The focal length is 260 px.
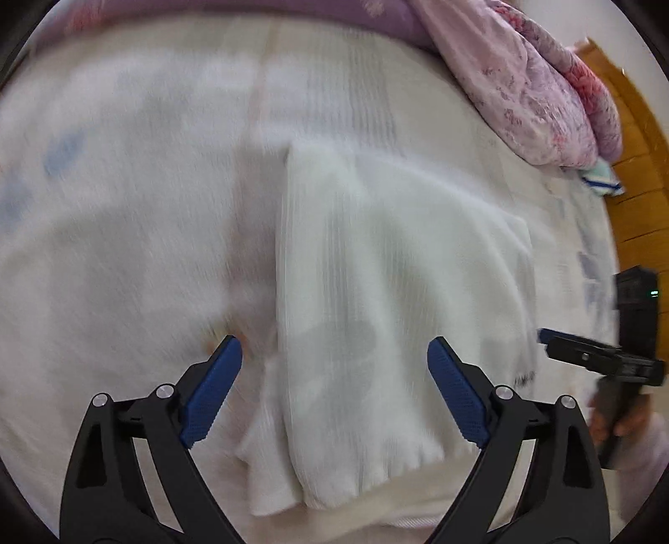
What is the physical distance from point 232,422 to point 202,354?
0.058m

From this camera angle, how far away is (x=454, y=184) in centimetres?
27.1

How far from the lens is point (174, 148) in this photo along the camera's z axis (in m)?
0.181

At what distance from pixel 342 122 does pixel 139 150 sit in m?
0.208

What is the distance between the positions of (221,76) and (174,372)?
29.7cm

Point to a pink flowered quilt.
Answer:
[523,84]

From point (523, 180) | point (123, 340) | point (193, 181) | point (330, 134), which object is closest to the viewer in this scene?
point (123, 340)

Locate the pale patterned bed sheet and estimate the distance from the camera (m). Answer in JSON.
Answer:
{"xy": [126, 209], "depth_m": 0.159}

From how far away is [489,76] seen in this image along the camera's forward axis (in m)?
0.292

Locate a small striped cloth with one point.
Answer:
(602, 178)

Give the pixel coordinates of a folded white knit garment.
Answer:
(397, 293)

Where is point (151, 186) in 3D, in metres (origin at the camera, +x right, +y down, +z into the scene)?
(-0.155, -0.071, 0.170)

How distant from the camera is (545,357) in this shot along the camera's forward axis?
283mm

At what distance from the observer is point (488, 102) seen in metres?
0.317

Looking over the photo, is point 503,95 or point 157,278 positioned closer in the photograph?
point 157,278

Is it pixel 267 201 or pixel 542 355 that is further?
pixel 542 355

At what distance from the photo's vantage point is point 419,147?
27.2 cm

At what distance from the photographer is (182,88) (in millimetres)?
189

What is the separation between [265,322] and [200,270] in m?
0.064

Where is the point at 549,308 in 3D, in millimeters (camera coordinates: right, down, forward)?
(351, 61, 309)

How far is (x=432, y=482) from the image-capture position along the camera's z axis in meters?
0.198
